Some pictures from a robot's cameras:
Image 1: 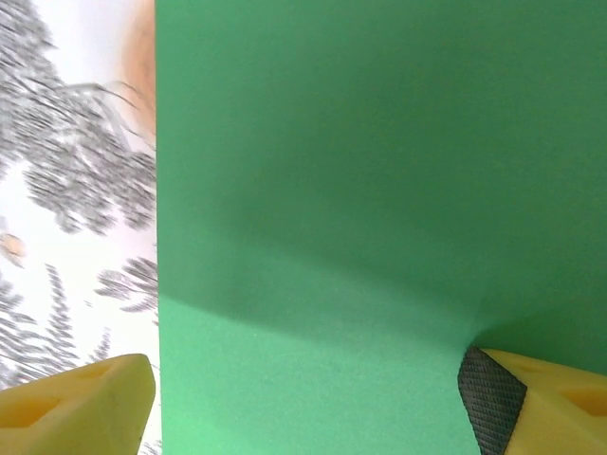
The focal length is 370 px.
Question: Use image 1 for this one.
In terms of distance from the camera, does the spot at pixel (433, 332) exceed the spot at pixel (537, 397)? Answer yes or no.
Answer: yes

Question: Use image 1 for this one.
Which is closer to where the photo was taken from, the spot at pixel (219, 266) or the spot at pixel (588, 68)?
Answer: the spot at pixel (588, 68)

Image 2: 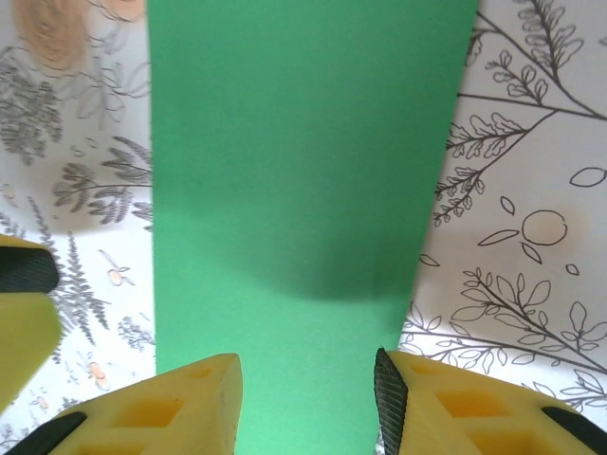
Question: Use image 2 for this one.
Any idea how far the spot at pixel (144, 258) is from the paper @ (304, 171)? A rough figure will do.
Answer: approx. 3 inches

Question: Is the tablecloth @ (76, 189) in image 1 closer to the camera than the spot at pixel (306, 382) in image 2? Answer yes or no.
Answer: yes

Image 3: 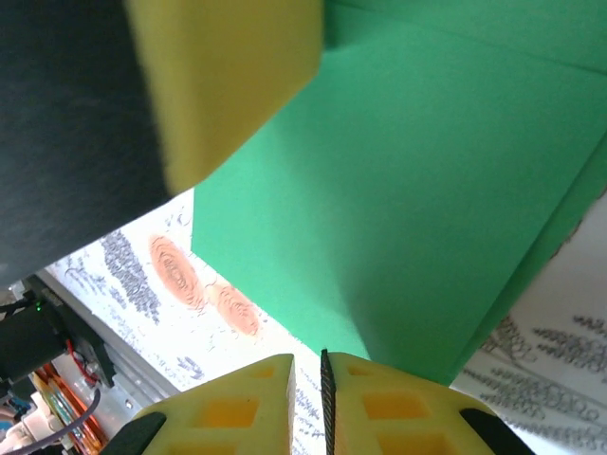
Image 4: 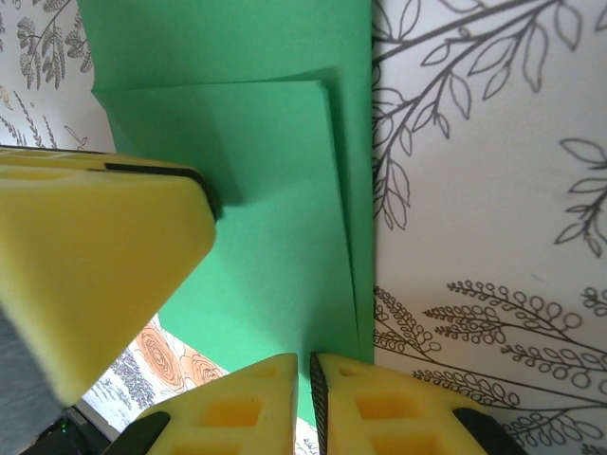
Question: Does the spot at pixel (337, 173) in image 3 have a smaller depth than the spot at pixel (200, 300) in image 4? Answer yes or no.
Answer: yes

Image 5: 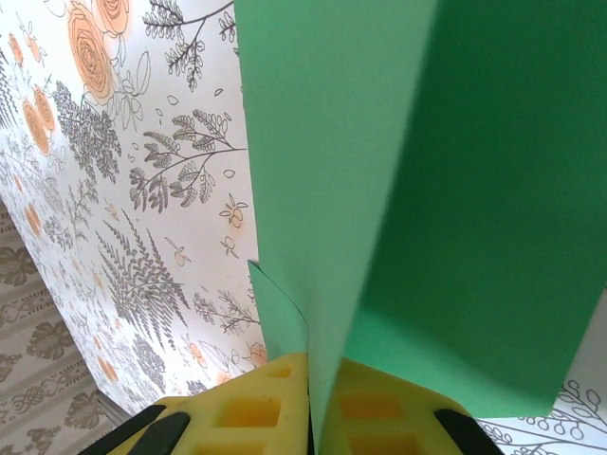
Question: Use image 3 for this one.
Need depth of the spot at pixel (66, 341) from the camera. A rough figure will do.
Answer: approx. 15 inches

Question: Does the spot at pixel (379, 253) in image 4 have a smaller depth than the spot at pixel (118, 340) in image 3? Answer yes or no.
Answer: yes

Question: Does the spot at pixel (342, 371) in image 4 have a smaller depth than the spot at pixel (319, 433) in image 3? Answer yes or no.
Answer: yes

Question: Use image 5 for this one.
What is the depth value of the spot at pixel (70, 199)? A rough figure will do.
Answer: approx. 11 inches

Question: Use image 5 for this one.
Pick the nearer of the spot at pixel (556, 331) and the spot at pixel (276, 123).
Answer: the spot at pixel (556, 331)

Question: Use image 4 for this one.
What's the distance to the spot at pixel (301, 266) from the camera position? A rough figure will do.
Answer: approx. 3 inches

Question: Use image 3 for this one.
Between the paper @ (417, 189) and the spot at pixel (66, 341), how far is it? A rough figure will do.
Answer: approx. 17 inches

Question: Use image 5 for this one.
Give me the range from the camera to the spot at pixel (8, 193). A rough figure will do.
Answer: approx. 19 inches

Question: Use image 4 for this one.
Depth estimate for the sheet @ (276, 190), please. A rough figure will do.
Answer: approx. 3 inches

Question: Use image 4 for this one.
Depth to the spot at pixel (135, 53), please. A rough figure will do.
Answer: approx. 4 inches

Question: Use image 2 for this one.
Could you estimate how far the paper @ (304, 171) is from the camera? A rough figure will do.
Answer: approx. 4 inches

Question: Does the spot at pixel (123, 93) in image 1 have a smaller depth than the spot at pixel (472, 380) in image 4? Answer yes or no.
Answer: no

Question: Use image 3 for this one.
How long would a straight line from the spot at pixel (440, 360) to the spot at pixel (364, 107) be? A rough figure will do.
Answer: approx. 2 inches

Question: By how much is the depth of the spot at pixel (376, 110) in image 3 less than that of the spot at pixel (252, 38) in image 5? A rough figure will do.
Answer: 1 inch

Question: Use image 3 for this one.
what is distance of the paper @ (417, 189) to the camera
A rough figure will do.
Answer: approx. 3 inches

